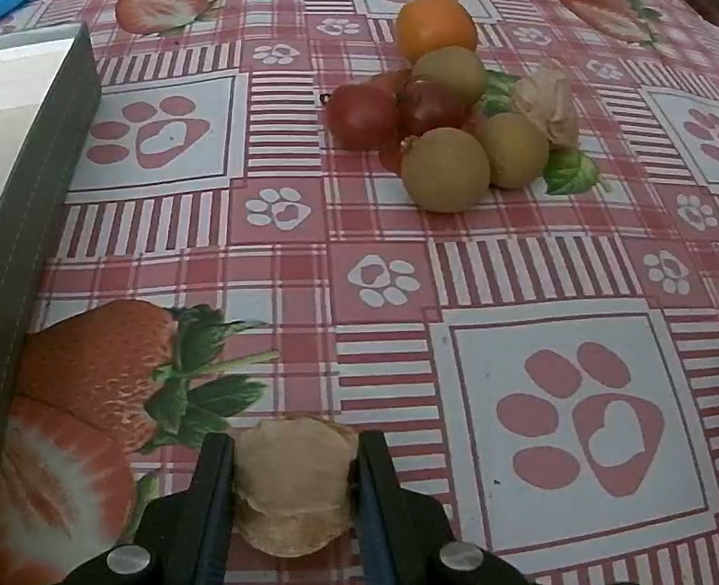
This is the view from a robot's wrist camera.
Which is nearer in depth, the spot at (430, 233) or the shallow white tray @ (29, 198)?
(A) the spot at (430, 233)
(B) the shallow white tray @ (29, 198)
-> B
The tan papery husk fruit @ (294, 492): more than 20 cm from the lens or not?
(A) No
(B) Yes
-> A
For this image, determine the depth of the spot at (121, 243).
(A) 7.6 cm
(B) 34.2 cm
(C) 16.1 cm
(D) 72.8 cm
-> C
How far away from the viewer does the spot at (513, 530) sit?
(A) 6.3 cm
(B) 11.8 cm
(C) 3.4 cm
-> B
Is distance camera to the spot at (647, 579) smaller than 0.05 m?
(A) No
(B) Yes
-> A
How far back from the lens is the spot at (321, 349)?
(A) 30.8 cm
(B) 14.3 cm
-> B
